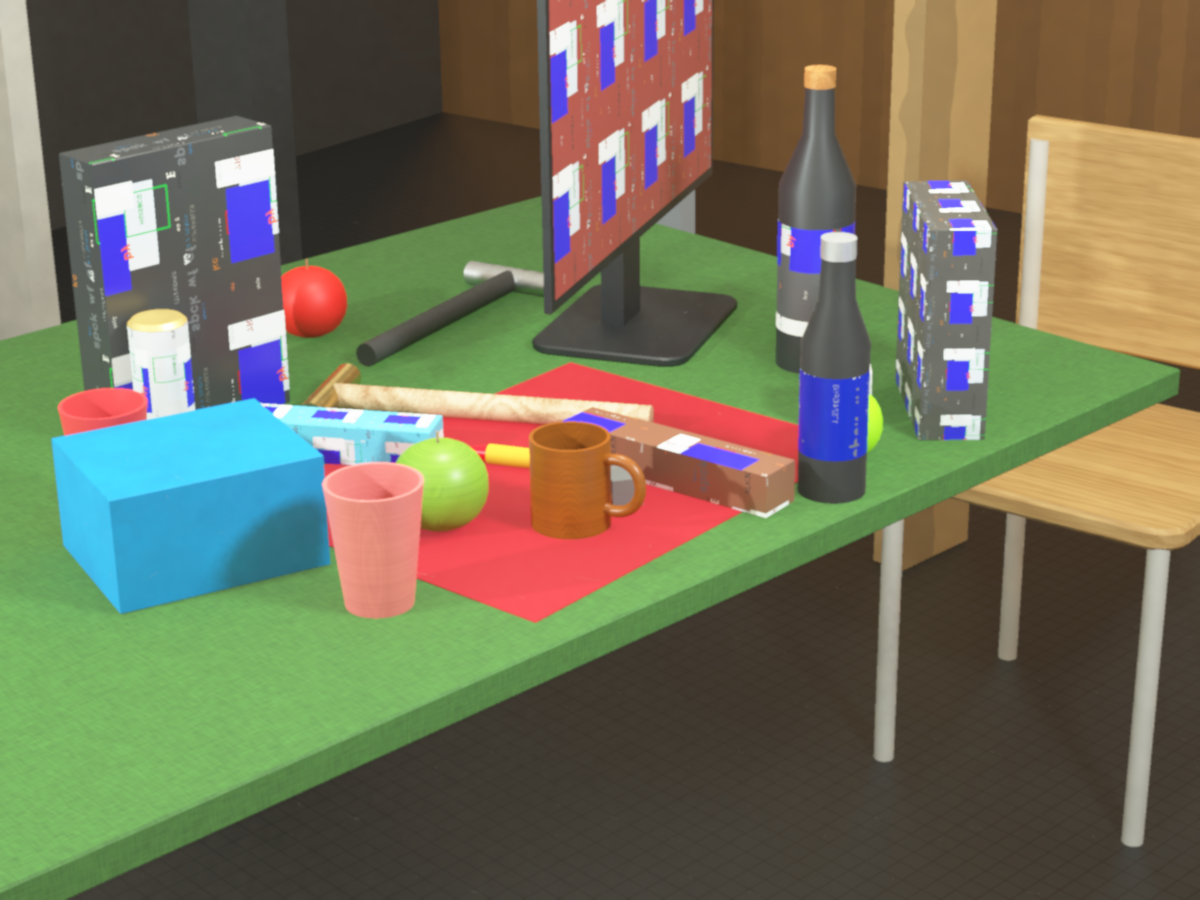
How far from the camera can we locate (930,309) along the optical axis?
201.2cm

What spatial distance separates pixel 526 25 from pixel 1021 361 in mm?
4443

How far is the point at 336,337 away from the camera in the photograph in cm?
234.8

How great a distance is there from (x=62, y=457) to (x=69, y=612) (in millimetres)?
136

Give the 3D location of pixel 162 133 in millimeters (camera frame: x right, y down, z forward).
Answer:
(-402, -291, 2044)

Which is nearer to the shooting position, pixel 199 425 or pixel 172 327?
pixel 199 425

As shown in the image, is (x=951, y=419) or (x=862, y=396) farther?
(x=951, y=419)

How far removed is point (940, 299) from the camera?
200.8 cm

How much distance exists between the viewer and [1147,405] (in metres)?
2.21

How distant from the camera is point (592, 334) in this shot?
7.602 feet

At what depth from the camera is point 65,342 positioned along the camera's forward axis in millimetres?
2344

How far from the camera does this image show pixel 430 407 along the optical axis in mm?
2115

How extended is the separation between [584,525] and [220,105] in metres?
1.79

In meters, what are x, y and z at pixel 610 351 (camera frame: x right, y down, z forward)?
(0.011, -0.100, 2.268)

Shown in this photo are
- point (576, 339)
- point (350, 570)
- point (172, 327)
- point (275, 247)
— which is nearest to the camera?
point (350, 570)

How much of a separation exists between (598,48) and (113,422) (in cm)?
61.0

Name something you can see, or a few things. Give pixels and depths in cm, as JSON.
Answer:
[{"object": "bottle", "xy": [809, 213], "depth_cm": 216.4}, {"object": "hammer", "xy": [453, 308], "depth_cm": 236.8}]

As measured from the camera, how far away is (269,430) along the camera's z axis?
1.84 metres
